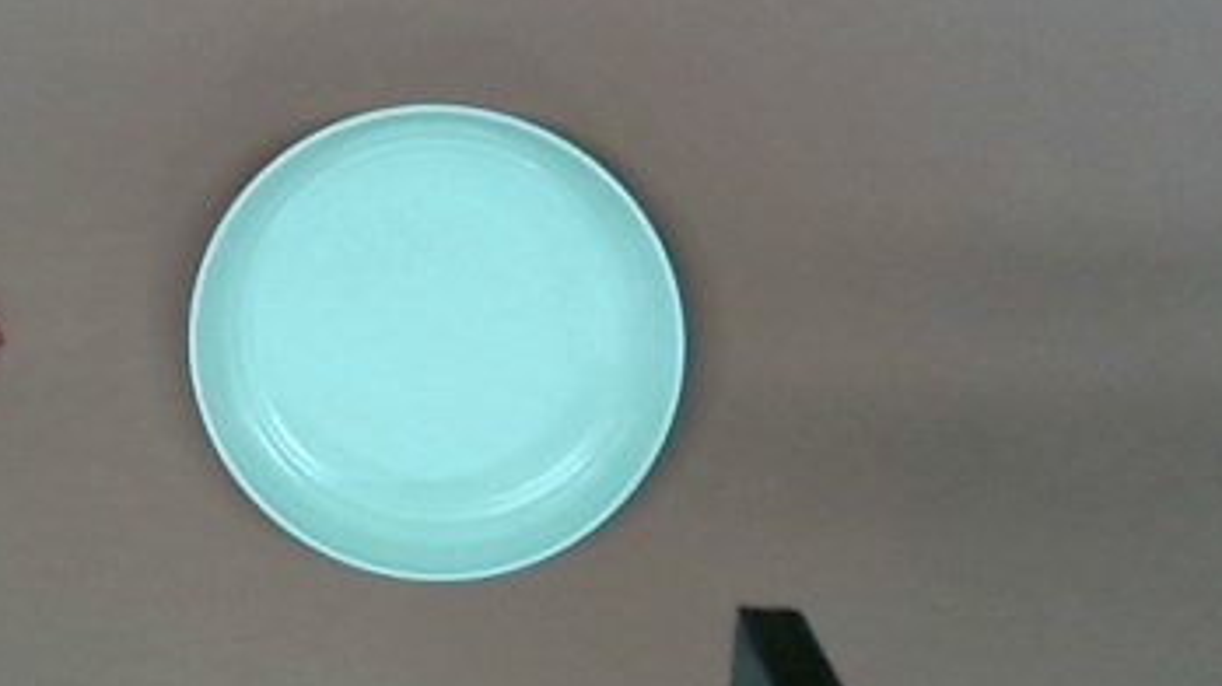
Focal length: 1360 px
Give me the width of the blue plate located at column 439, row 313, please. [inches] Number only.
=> 7.8
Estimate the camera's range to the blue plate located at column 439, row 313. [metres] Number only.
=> 0.562
